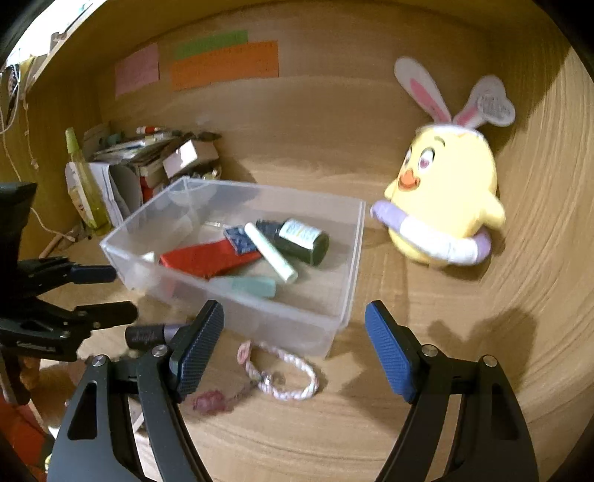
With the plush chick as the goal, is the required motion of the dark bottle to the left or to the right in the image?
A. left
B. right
B
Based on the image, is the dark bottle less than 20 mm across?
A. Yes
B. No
B
